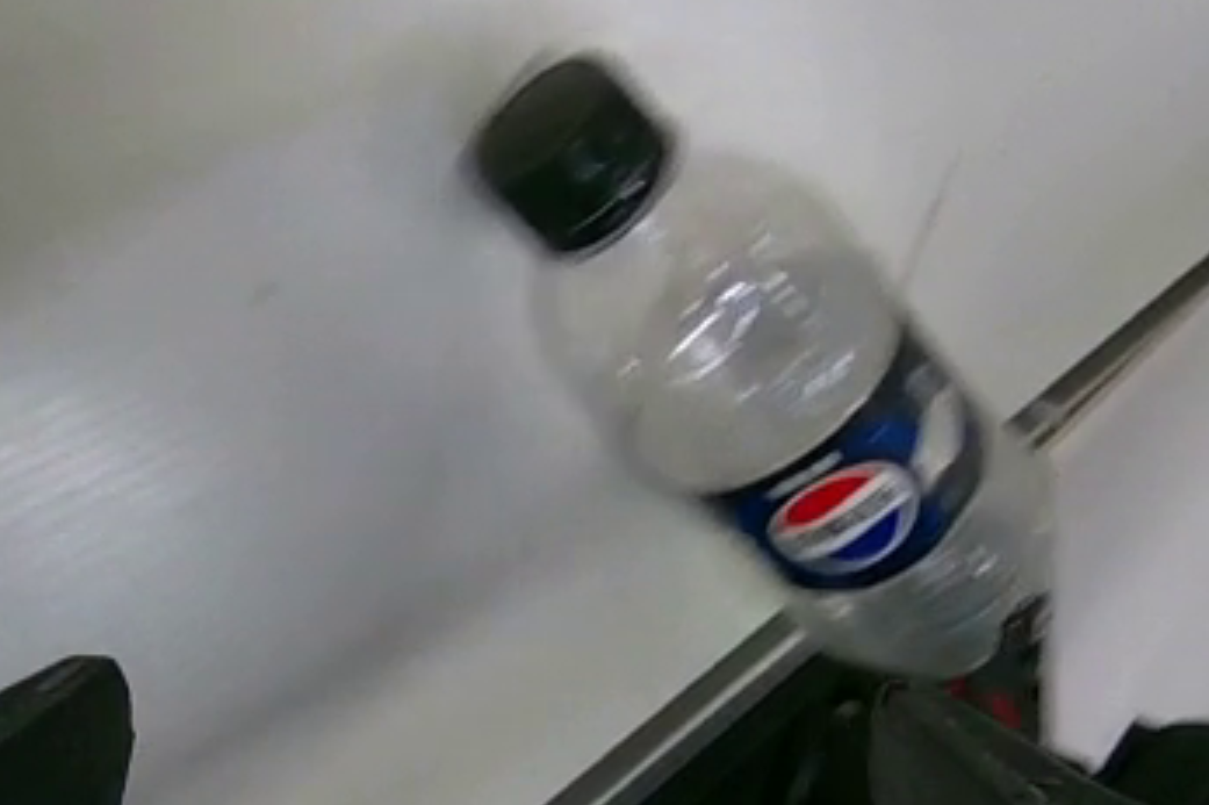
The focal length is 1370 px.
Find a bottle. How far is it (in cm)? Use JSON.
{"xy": [743, 357], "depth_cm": 23.7}
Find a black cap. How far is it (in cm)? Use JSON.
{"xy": [573, 158], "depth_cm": 21.3}
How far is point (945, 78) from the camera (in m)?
0.323
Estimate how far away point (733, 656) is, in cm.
33.3
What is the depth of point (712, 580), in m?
0.317
